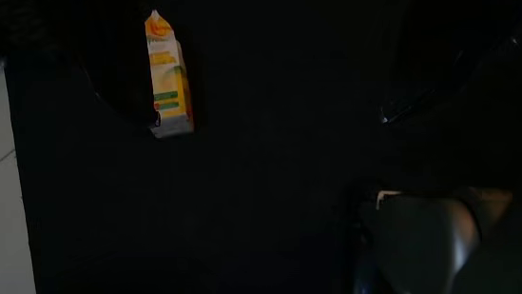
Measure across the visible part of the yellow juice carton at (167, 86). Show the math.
Physical span ≈ 21.4 cm
Edge pixels: (159, 15), (173, 134)
Span in pixels = √((173 − 159)² + (134 − 15)²) = 120 px
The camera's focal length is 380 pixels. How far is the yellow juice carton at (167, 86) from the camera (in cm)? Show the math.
Depth = focal length × physical span / span in pixels = 380 × 21.4 / 120 = 67.8 cm
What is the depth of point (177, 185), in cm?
63.8
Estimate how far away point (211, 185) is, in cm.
63.0
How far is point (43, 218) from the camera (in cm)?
65.1
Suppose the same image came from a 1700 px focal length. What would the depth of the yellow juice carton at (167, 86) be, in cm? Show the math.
Depth = focal length × physical span / span in pixels = 1700 × 21.4 / 120 = 303.2 cm
